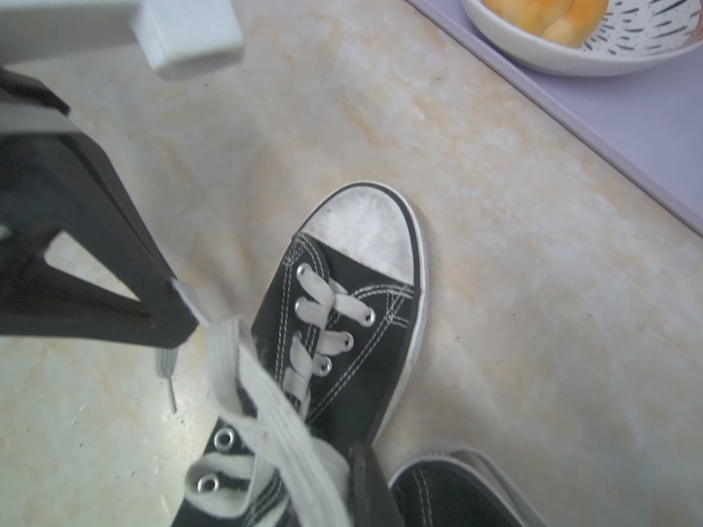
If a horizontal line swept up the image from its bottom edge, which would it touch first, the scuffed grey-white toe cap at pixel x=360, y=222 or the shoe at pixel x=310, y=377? The shoe.
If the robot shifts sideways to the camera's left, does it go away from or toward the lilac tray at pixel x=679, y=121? Away from.
